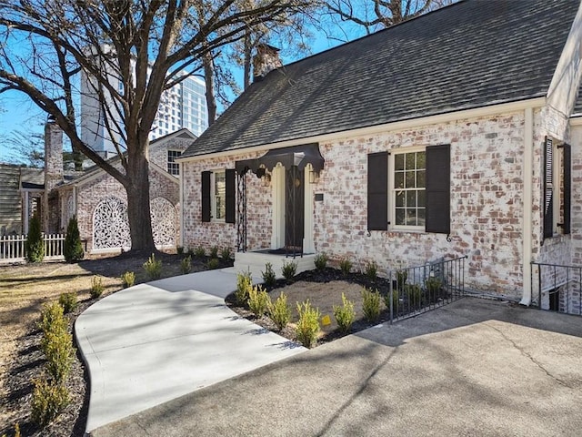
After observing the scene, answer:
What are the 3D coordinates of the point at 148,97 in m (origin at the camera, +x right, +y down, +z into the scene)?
(-4.78, -4.05, 13.12)

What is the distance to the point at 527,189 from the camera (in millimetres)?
6402

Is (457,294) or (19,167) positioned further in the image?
(19,167)

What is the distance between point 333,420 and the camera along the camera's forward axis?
119 inches

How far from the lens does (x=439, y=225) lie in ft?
24.7

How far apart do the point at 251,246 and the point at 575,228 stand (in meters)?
7.88

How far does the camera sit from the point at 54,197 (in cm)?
1834

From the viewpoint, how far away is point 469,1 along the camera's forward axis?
1093 centimetres

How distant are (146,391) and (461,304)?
5080 millimetres

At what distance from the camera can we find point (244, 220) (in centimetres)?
1155

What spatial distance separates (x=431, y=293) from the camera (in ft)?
22.2

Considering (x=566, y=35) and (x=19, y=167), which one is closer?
(x=566, y=35)

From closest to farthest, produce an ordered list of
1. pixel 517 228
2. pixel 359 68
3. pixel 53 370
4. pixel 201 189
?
pixel 53 370 < pixel 517 228 < pixel 359 68 < pixel 201 189

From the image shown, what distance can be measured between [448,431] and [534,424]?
0.68 meters

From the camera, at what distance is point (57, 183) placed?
17641mm

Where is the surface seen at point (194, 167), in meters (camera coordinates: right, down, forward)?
(-3.42, -1.78, 13.80)

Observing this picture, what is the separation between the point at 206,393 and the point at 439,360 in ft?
7.98

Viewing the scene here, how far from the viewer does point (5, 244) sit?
43.1 ft

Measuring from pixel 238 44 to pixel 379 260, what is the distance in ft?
39.0

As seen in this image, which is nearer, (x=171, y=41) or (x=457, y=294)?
(x=457, y=294)

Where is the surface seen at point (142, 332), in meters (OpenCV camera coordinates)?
(-2.01, 1.54, 5.28)

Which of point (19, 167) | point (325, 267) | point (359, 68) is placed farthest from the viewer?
point (19, 167)

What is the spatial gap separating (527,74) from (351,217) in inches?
172
